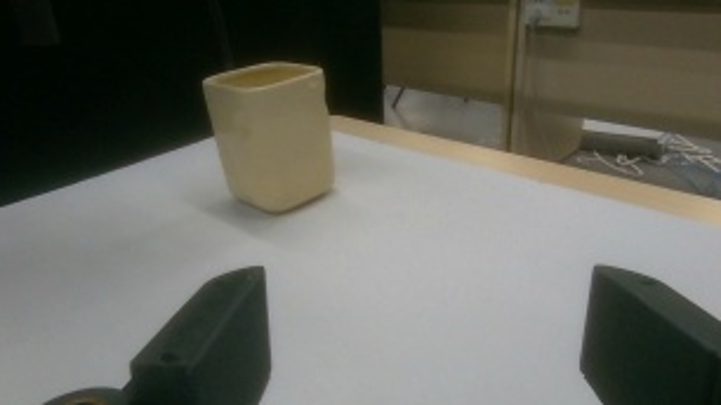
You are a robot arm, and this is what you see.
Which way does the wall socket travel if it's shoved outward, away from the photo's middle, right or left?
Right.

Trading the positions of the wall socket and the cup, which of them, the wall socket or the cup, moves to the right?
The cup.

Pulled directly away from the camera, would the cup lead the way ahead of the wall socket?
No.

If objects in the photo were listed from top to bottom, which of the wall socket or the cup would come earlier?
The wall socket.

